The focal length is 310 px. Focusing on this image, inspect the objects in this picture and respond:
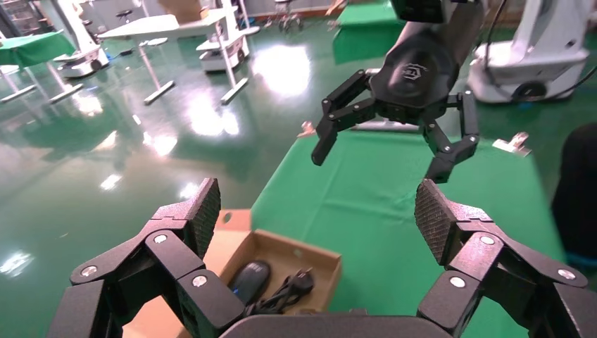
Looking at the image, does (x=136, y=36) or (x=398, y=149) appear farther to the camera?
(x=136, y=36)

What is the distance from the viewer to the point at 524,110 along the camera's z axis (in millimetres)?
1858

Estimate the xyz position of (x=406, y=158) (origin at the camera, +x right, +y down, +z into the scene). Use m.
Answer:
(0.268, -0.035, 0.765)

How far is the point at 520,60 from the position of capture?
175.1cm

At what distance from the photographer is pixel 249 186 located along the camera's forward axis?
1818 mm

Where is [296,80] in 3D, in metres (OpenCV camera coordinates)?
(-0.024, -0.868, 2.885)

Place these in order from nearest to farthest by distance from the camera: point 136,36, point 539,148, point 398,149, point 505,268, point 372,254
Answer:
point 505,268 → point 372,254 → point 398,149 → point 539,148 → point 136,36

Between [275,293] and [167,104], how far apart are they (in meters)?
2.806

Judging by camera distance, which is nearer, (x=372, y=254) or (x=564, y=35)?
(x=372, y=254)

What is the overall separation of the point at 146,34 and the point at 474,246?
2.882 meters

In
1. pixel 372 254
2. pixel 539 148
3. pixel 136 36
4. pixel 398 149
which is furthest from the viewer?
pixel 136 36

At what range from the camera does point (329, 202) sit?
0.696m

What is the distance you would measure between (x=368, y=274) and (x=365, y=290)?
0.106ft

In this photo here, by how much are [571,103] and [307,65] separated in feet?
7.079

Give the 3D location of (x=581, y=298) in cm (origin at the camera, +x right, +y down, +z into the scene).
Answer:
(7.6, 3.4, 8.2)

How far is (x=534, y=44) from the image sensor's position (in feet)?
5.610

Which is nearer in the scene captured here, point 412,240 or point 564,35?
point 412,240

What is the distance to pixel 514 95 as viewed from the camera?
1.842 meters

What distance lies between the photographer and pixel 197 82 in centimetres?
323.1

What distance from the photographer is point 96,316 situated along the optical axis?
0.076 metres

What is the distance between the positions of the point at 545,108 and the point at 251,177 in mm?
1839

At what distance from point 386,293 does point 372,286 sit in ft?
0.079

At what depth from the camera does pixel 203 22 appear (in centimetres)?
233.6
